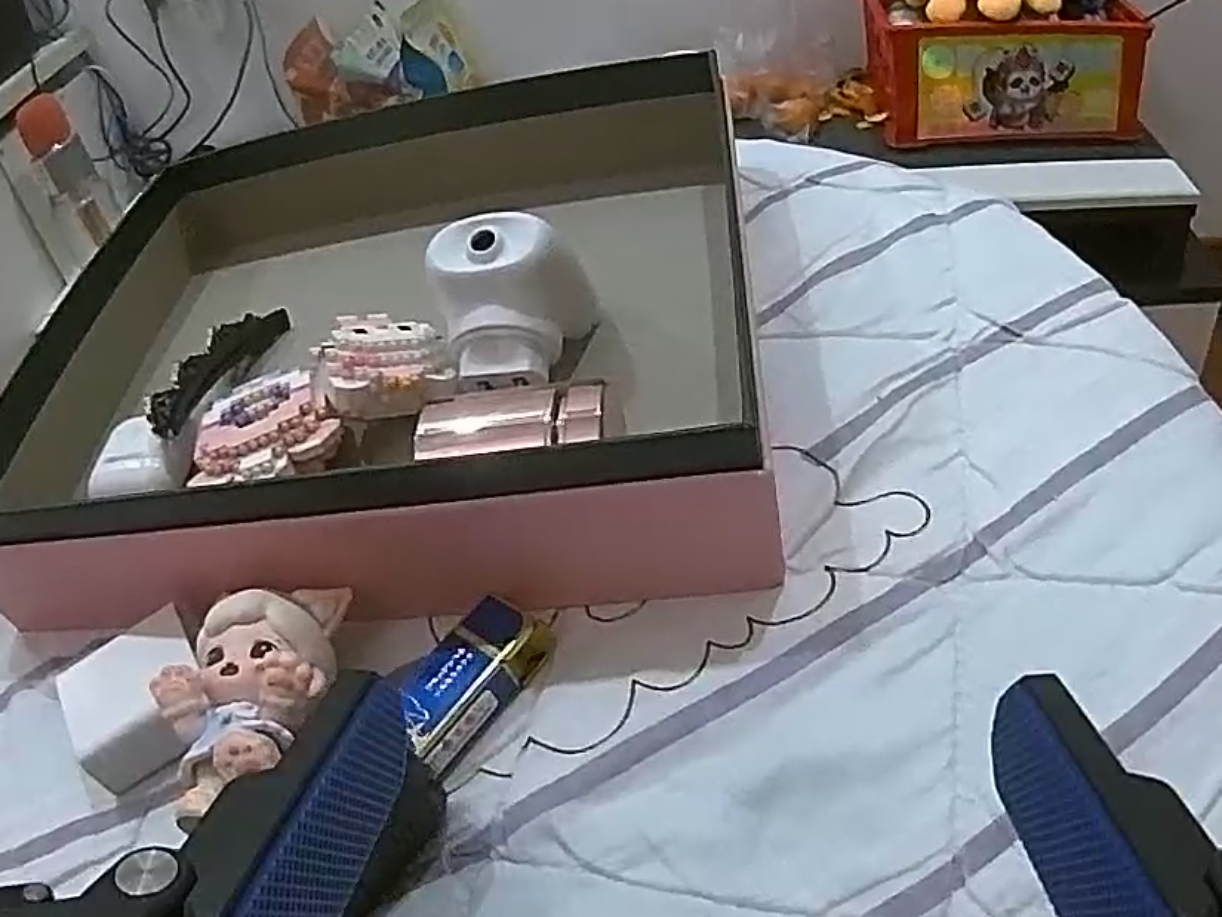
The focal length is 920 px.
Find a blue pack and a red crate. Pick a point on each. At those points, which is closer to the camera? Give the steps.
Blue pack: at (476, 680), depth ≈ 22.3 cm
Red crate: at (1009, 88), depth ≈ 95.4 cm
Comparison: 22.3 < 95.4
Closer to the camera: blue pack
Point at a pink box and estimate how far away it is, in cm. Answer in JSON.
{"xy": [416, 539], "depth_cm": 22.9}
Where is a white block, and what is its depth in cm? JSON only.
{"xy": [120, 717], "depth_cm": 21.5}
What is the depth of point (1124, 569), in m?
0.228
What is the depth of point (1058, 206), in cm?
92.4
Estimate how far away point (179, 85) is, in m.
1.134
